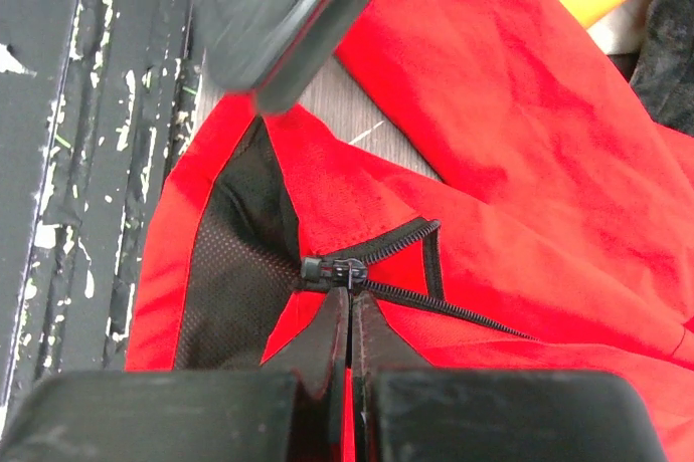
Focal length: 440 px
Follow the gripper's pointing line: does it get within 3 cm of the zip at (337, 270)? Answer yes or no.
Yes.
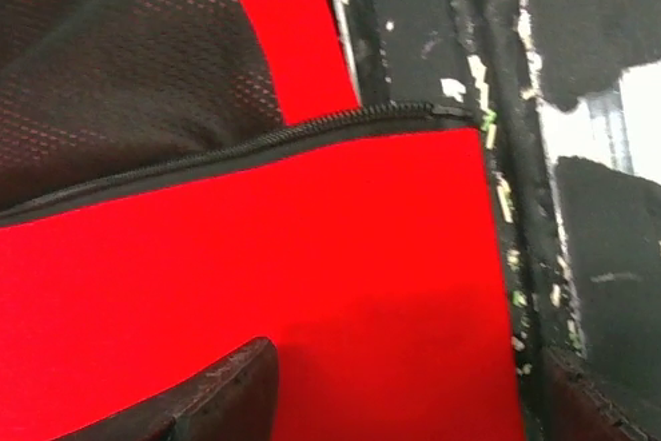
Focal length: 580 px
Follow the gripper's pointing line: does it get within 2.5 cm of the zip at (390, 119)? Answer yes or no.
No.
